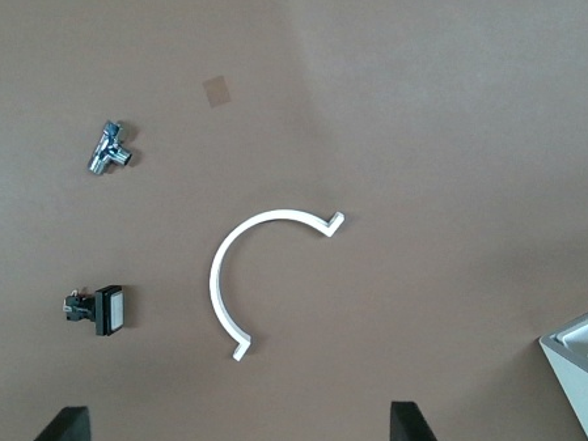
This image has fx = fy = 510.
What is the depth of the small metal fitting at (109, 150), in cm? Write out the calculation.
Physical size ≈ 3.8 cm
Endpoints: (97, 145), (130, 159)
Size in pixels = √((130 - 97)² + (159 - 145)²) = 36 px
Distance = focal length × physical size / size in pixels = 510 × 3.8 / 36 = 53.8 cm
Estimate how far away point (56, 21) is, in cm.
54.7
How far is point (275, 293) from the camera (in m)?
0.57
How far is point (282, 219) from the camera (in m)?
0.57
